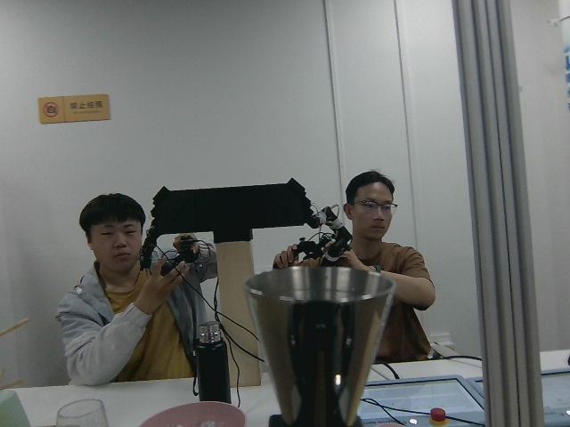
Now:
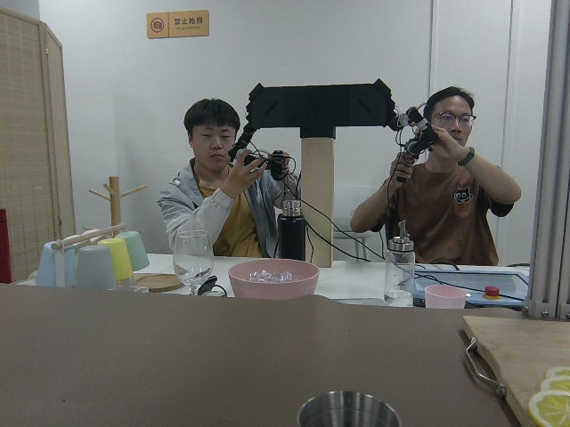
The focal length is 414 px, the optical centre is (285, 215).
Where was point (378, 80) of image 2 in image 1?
[292, 179]
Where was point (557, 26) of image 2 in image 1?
[477, 162]
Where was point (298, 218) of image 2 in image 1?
[218, 344]
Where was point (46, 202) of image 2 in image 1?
out of view
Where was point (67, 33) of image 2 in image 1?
out of view
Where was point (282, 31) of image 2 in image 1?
[190, 113]
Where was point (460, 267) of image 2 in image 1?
[398, 369]
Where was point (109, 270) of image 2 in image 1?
out of view
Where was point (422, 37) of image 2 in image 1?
[328, 116]
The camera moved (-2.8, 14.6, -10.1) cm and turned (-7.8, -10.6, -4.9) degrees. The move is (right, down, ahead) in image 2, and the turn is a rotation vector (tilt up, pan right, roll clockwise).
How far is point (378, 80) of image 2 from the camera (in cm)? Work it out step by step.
Match in image 1: (292, 179)
Lens distortion: small
Corrected for the turn = (292, 179) rotated by (7.8, 10.6, 4.9) degrees = (376, 124)
Disparity in y = 124 - 80 = 44 px
Pixels from centre = 124 - 215 = -91 px
Depth = (focal length × move down - pixels from centre × move ahead) / disparity = (414 × 14.6 - (-91) × (-10.1)) / 44 = (6044.4 - 919.1) / 44 = 5125.3 / 44 = 116.5 cm
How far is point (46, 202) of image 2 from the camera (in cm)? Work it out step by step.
Match in image 1: out of view, so can't triangulate
Depth ≈ 189.1 cm
